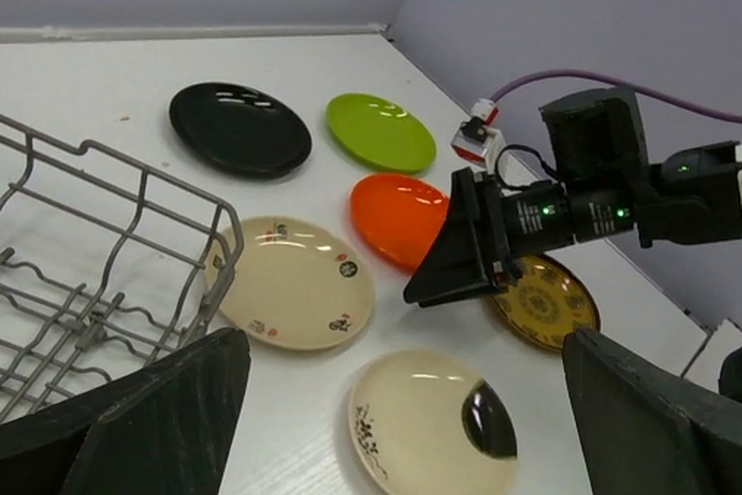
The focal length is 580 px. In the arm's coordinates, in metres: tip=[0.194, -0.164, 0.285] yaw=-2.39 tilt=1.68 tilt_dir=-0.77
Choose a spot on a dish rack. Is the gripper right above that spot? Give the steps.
Dish rack: at (49, 325)
Spot straight below the gripper: below the picture
Error right in the picture ≈ -0.155 m
Error up in the picture ≈ 0.160 m
Picture right, in the arm's axes = (cos(yaw), sin(yaw)) = (cos(-2.39), sin(-2.39)) = (-0.731, -0.683)
Picture up, in the arm's axes = (-sin(yaw), cos(yaw)) = (0.683, -0.731)
Move = error right × picture right + error up × picture up = -0.155 × (-0.731, -0.683) + 0.160 × (0.683, -0.731) = (0.223, -0.011) m
New position = tip + move = (0.194, -0.164) + (0.223, -0.011) = (0.417, -0.175) m
Length of the move = √(0.223² + (-0.011)²) = 0.223 m
Lined up (within 0.02 m)? 0.223 ≥ 0.02, so no
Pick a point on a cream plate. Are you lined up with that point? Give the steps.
Cream plate: at (431, 428)
Spot straight below the gripper: below the picture
Error right in the picture ≈ 0.139 m
Error up in the picture ≈ 0.160 m
Picture right, in the arm's axes = (cos(yaw), sin(yaw)) = (cos(-2.39), sin(-2.39)) = (-0.731, -0.683)
Picture up, in the arm's axes = (-sin(yaw), cos(yaw)) = (0.683, -0.731)
Move = error right × picture right + error up × picture up = 0.139 × (-0.731, -0.683) + 0.160 × (0.683, -0.731) = (0.008, -0.212) m
New position = tip + move = (0.194, -0.164) + (0.008, -0.212) = (0.202, -0.376) m
Length of the move = √(0.008² + (-0.212)²) = 0.212 m
Lined up (within 0.02 m)? 0.212 ≥ 0.02, so no
